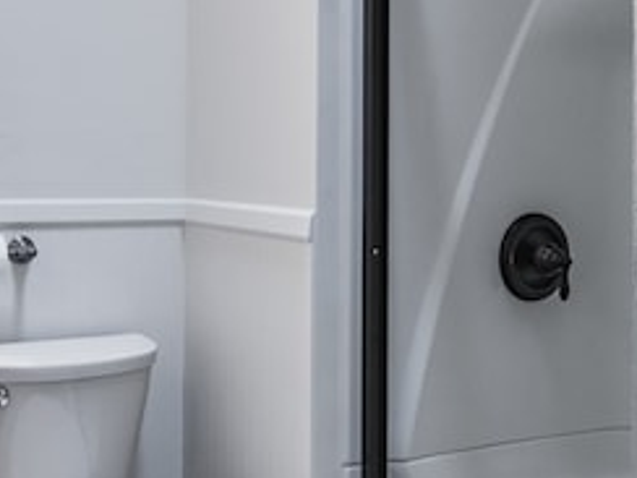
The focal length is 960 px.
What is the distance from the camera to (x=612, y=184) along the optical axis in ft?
6.77

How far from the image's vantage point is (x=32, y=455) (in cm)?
181

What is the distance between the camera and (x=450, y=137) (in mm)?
1879

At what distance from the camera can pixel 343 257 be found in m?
1.76

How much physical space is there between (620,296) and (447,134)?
54 cm

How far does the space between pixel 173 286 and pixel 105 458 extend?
1.37 feet

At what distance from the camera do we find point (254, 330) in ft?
6.22

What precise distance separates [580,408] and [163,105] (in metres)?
1.08

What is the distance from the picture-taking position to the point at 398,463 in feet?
6.08

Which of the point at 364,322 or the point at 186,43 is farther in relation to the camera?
the point at 186,43

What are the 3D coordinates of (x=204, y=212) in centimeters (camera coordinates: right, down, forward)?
(-25, -6, 204)

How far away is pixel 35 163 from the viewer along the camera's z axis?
1946 millimetres

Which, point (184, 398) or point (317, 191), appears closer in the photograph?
point (317, 191)

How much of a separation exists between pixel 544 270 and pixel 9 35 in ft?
3.89

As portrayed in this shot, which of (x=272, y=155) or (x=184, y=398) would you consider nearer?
(x=272, y=155)

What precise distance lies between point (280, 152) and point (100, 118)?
47cm

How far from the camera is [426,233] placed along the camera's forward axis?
6.11ft

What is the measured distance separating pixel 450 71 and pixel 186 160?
62 centimetres

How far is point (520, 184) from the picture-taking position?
1982 mm

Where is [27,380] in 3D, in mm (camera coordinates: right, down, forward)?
(-554, 269, 1777)

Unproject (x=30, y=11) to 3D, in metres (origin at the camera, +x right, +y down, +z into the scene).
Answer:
(-0.60, -0.48, 1.91)
